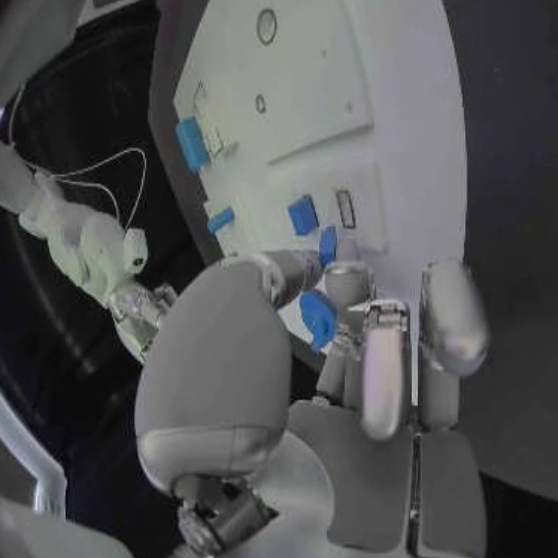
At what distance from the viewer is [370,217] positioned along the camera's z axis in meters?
0.121

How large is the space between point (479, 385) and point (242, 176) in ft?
0.978

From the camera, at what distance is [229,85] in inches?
6.23

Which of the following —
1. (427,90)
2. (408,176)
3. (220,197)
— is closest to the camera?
(427,90)

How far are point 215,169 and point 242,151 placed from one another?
88 millimetres

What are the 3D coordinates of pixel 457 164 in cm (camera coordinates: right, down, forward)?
(9.0, -4.9, 7.2)

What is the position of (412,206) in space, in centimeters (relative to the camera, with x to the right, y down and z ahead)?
(8.0, -3.6, 10.2)

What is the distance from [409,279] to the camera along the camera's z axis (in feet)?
0.413

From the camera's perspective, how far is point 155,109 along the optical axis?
0.387 meters

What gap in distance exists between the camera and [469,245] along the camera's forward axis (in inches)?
3.26

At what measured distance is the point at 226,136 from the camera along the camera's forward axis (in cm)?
19.9

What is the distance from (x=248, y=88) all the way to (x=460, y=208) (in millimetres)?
173

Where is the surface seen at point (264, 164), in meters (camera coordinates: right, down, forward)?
(-0.015, -0.088, 0.185)

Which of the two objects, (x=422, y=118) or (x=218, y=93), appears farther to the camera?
(x=218, y=93)

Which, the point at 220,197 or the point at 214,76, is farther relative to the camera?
the point at 220,197

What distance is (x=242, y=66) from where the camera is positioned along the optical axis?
0.137 m

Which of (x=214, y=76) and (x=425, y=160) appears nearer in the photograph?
(x=425, y=160)

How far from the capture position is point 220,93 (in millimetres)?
172

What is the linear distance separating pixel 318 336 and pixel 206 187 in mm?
262

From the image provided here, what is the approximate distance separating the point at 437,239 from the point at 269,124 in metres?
0.144

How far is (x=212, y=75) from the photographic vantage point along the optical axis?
169mm

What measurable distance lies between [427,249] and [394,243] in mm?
23

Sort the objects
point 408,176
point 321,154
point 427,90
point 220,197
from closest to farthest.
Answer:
point 427,90 < point 408,176 < point 321,154 < point 220,197
